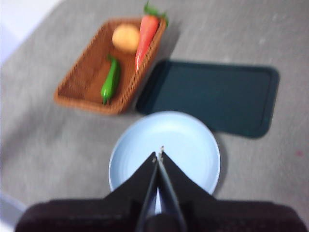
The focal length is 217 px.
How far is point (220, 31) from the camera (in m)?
0.534
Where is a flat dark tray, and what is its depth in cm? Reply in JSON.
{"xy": [213, 97], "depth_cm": 43.9}
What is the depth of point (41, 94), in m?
0.618
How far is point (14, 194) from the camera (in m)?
0.465
